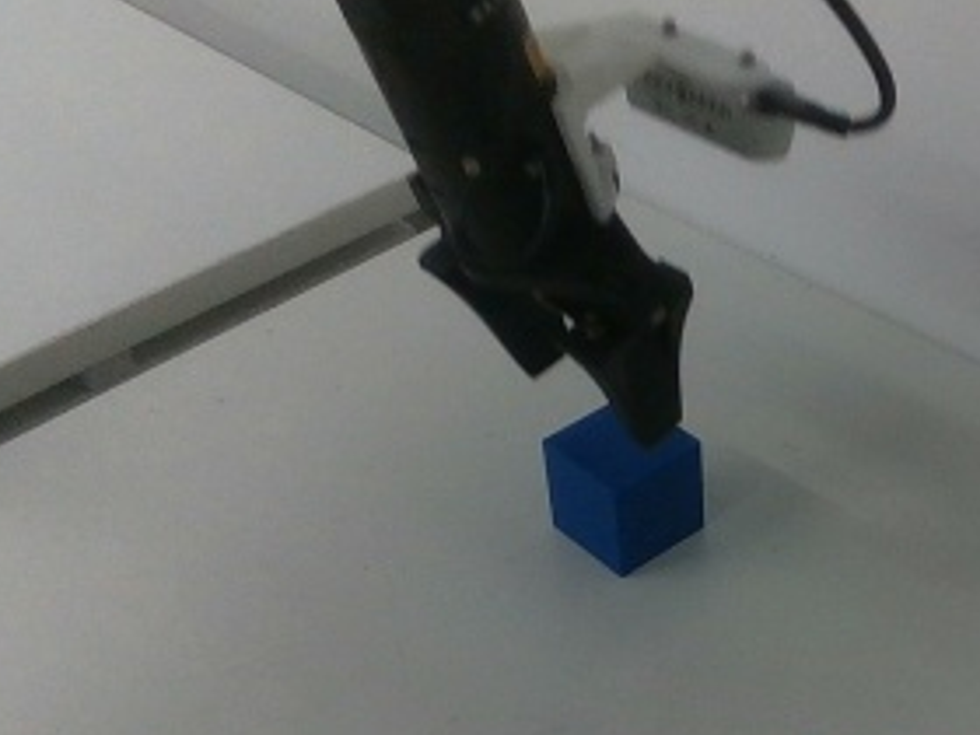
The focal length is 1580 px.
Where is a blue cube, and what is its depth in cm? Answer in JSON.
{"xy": [624, 484], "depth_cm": 66.0}
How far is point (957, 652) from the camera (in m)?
0.660
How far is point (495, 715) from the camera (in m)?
0.636
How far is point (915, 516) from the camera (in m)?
0.724
